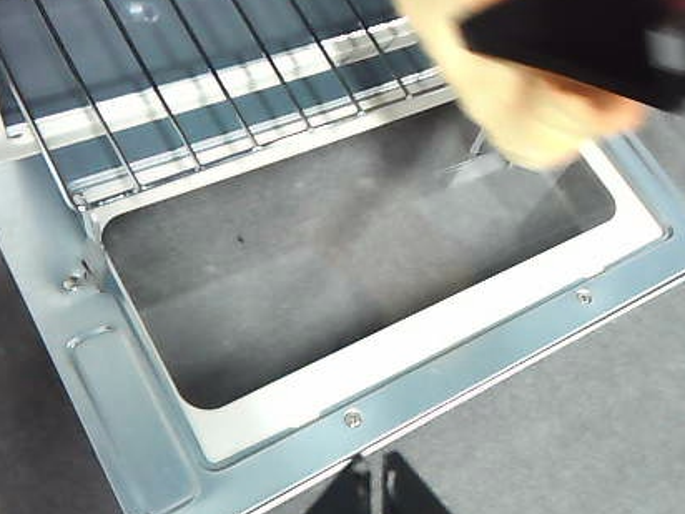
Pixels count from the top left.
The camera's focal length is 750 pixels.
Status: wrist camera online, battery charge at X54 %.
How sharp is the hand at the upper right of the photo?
The hand is blurred and looks overexposed.
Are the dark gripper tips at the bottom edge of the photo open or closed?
Nearly closed, with a narrow gap
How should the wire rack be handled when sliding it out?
Grip the front bar and pull level
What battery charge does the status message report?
The reported battery charge is X54 %.
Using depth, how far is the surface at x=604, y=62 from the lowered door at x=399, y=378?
About 13.6 cm.
